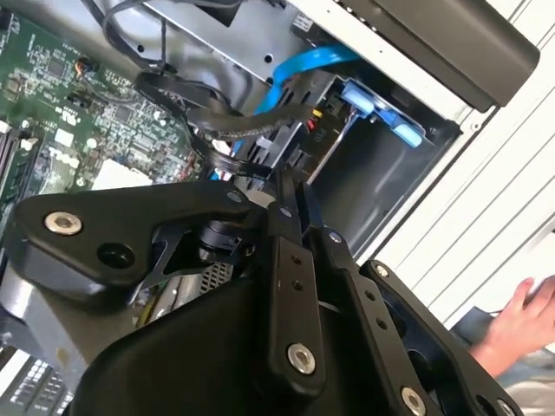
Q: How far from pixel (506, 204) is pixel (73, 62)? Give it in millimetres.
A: 451 mm
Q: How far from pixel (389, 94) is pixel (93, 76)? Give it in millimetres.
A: 240 mm
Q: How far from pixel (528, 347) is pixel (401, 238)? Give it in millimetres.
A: 414 mm
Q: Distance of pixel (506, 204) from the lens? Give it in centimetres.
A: Estimated at 38.3 cm.
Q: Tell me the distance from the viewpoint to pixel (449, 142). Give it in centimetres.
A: 17.6 cm from the camera.
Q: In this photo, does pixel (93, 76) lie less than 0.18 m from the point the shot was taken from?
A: No
